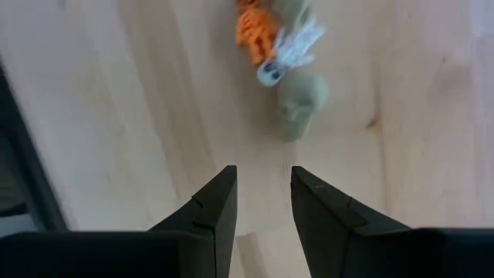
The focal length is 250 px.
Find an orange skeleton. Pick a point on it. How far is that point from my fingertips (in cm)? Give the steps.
Where the fingertips would meet: pixel (269, 180), depth ~ 10.9 cm
Orange skeleton: pixel (256, 24), depth ~ 10.8 cm
Ahead = object depth - fingertip depth = 10.8 - 10.9 = -0.1 cm
Right of the fingertips ~ -0.5 cm
Down from the fingertips ~ -6.7 cm
Total distance = sqrt(ahead**2 + right**2 + down**2) = sqrt((-0.1)**2 + (-0.5)**2 + (-6.7)**2) = 6.7 cm
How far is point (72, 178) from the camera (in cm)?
14.3
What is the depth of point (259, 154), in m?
0.134
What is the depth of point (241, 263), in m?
0.148
